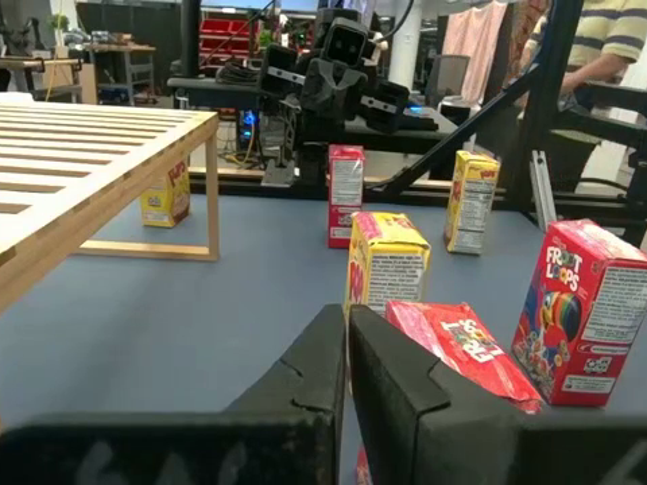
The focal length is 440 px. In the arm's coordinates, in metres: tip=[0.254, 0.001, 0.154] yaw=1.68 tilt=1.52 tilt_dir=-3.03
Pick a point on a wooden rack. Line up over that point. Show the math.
Wooden rack: at (4, 179)
Spot straight below the gripper: below the picture
Error right in the picture ≈ -0.156 m
Error up in the picture ≈ 0.109 m
Picture right, in the arm's axes = (cos(yaw), sin(yaw)) = (cos(1.68), sin(1.68)) = (-0.109, 0.994)
Picture up, in the arm's axes = (-sin(yaw), cos(yaw)) = (-0.994, -0.109)
Move = error right · picture right + error up · picture up = -0.156 · (-0.109, 0.994) + 0.109 · (-0.994, -0.109) = (-0.091, -0.167) m
Goal = tip + move = (0.254, 0.001) + (-0.091, -0.167) = (0.163, -0.166) m
Length of the move = √((-0.091)² + (-0.167)²) = 0.190 m
Lined up before moving (within 0.02 m)? 0.190 ≥ 0.02, so no
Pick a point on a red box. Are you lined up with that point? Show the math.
Red box: at (595, 280)
Spot straight below the gripper: below the picture
Error right in the picture ≈ 0.184 m
Error up in the picture ≈ 0.164 m
Picture right, in the arm's axes = (cos(yaw), sin(yaw)) = (cos(1.68), sin(1.68)) = (-0.109, 0.994)
Picture up, in the arm's axes = (-sin(yaw), cos(yaw)) = (-0.994, -0.109)
Move = error right · picture right + error up · picture up = 0.184 · (-0.109, 0.994) + 0.164 · (-0.994, -0.109) = (-0.183, 0.165) m
Goal = tip + move = (0.254, 0.001) + (-0.183, 0.165) = (0.071, 0.166) m
Length of the move = √((-0.183)² + 0.165²) = 0.246 m
Lined up (within 0.02 m)? 0.246 ≥ 0.02, so no
